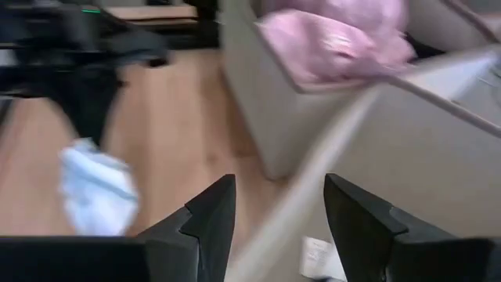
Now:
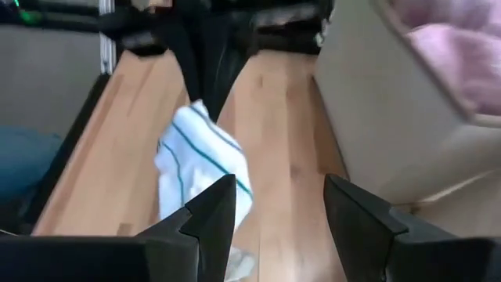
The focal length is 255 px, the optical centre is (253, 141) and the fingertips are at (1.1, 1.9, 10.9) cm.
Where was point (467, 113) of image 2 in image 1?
[300, 85]
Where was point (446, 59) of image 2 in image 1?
[293, 40]
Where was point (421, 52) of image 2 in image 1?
[267, 38]
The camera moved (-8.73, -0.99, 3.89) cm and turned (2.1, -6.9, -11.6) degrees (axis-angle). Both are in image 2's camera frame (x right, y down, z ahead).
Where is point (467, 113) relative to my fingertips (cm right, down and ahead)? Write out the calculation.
In image 1: (300, 85)
Lens distortion: small
With the camera's turn undone = (300, 85) rotated by (-2.1, 6.9, 11.6) degrees = (342, 107)
Parallax in x = 342 − 467 = -125 px
Pixels from centre = 342 − 253 = 89 px
Depth = (focal length × move right − pixels from centre × move ahead) ÷ parallax = (255 × (-8.73) − 89 × 3.89) ÷ (-125) = (-2226.15 − 346.21) ÷ (-125) = -2572.36 ÷ (-125) = 20.6 cm
Right of the camera ≈ 17.5 cm
Down from the camera ≈ -2.3 cm
From the fingertips = (right, down, depth) − fingertips = (17.5, -2.3, 20.6) − (1.1, 1.9, 10.9) = (16.4, -4.2, 9.7) cm
If I closed now, would that point be between the fingertips? no
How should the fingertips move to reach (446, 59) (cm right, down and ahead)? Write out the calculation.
In image 1: (293, 40)
Lens distortion: small
With the camera's turn undone = (293, 40) rotated by (-2.1, 6.9, 11.6) degrees = (343, 61)
Parallax in x = 343 − 446 = -103 px
Pixels from centre = 343 − 253 = 90 px
Depth = (focal length × move right − pixels from centre × move ahead) ÷ parallax = (255 × (-8.73) − 90 × 3.89) ÷ (-103) = (-2226.15 − 350.1) ÷ (-103) = -2576.25 ÷ (-103) = 25.0 cm
Right of the camera ≈ 19.2 cm
Down from the camera ≈ -8.1 cm
From the fingertips = (right, down, depth) − fingertips = (19.2, -8.1, 25.0) − (1.1, 1.9, 10.9) = (18.1, -10.0, 14.1) cm
If I closed now, would that point be between the fingertips? no
